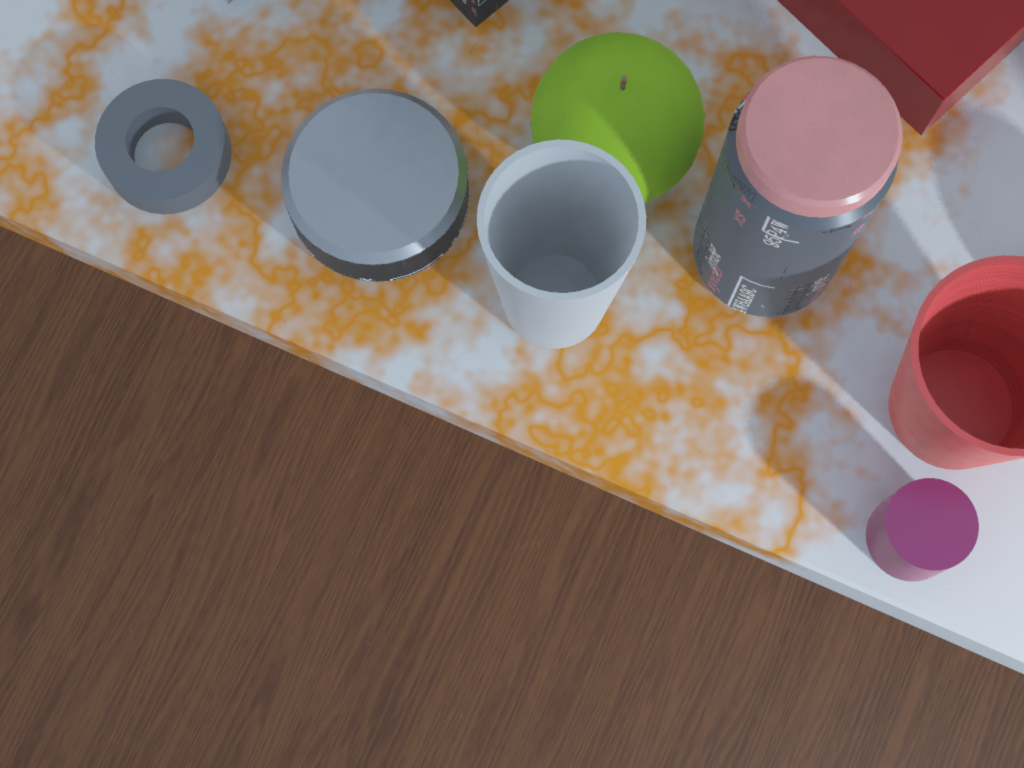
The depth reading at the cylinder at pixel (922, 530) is 0.691 m.
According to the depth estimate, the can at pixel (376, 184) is 0.733 m from the camera.
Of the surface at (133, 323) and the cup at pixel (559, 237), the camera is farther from the surface at (133, 323).
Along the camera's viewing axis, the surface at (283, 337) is 0.754 m out.
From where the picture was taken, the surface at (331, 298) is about 0.757 m away.
